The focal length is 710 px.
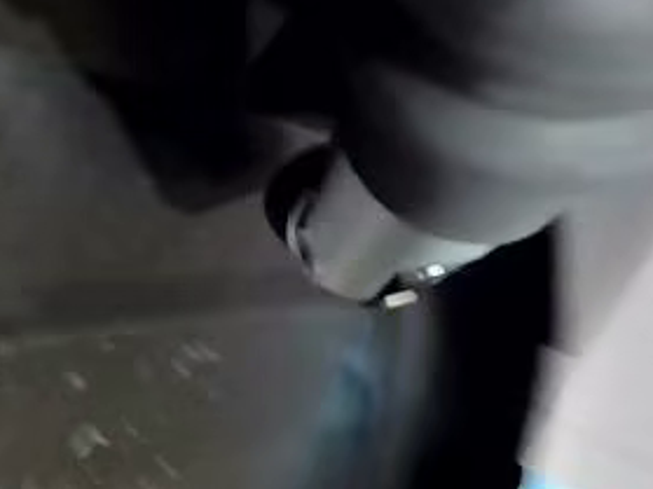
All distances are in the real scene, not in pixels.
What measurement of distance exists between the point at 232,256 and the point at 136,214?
0.026 metres

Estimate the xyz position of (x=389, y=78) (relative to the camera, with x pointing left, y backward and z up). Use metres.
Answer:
(-0.007, -0.078, 0.018)

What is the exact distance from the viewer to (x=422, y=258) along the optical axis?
103 millimetres

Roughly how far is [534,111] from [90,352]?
0.108 metres

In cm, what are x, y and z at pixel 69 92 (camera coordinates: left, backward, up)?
(4.3, -11.5, 2.6)

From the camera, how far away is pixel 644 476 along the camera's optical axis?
0.622 meters

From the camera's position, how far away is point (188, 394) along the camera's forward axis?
0.150m

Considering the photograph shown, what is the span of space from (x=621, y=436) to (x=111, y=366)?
0.572 metres

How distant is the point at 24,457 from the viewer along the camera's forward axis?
127mm

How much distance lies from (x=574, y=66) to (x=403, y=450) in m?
0.148

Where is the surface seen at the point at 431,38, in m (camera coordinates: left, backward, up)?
(-0.010, -0.072, 0.021)

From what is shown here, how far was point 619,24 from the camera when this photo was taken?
6.4 cm

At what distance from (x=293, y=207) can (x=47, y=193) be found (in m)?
0.058

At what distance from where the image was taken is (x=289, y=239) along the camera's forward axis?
121 mm

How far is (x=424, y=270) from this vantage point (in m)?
0.108

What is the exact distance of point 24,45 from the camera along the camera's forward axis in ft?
0.352

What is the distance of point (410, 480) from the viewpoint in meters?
0.203

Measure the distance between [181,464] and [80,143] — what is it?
0.072 m
